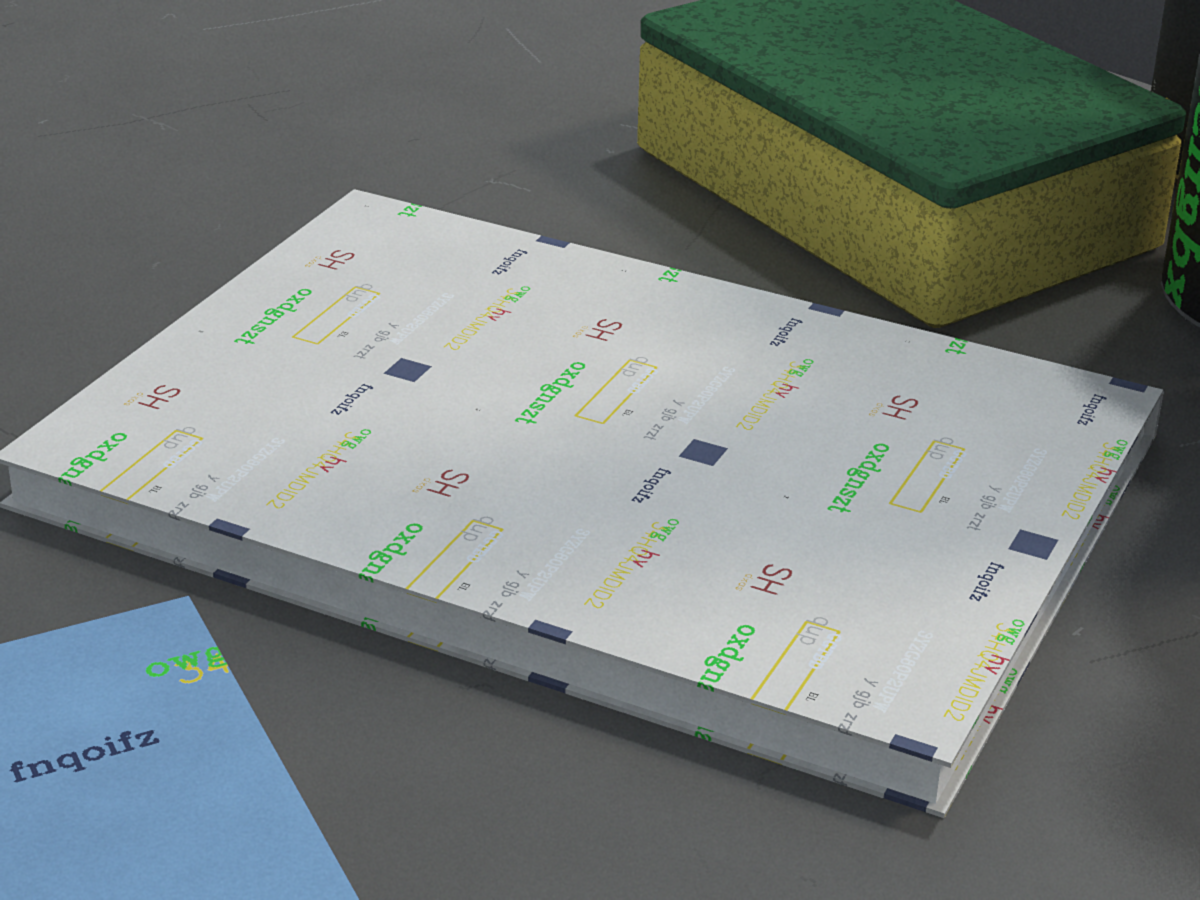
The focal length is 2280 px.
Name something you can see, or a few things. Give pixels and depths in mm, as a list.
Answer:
- sponge (911, 143): 484 mm

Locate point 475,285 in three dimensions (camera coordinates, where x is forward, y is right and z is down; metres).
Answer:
(0.478, -0.026, -0.034)

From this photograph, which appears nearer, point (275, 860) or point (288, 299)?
point (275, 860)

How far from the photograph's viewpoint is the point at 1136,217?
508 millimetres

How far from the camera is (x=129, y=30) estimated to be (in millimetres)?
619

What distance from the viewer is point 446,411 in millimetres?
435

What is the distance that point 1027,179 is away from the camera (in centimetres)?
48.0

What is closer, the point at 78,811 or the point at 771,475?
the point at 78,811

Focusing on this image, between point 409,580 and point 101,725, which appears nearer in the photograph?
point 101,725

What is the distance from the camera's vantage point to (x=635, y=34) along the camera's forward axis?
62.3 centimetres

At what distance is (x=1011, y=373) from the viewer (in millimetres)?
451

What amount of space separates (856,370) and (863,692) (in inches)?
4.00

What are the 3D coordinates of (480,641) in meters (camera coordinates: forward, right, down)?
(0.387, -0.020, 0.032)

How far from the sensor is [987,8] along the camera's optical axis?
2.939 meters

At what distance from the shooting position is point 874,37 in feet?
1.749

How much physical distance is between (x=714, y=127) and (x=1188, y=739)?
20.9 cm

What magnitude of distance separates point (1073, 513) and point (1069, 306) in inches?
3.91

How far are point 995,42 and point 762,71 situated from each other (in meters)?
0.059
